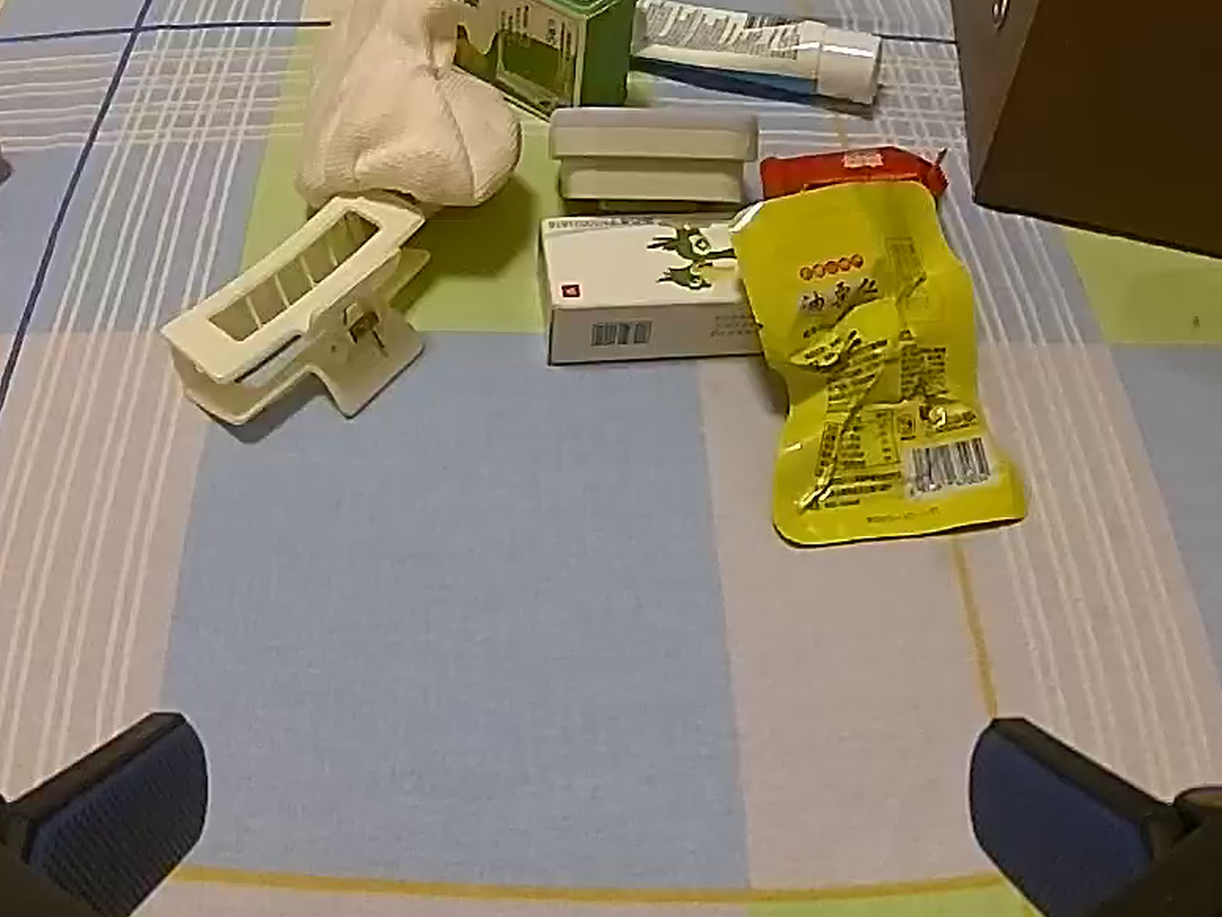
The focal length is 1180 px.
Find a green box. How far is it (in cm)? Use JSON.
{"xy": [546, 19], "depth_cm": 39.5}
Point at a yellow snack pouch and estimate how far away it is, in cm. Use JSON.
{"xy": [853, 276], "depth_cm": 33.4}
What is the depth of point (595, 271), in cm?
34.9
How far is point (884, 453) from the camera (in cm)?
33.6
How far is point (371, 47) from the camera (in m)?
0.362
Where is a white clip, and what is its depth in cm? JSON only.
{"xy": [310, 310], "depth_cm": 32.5}
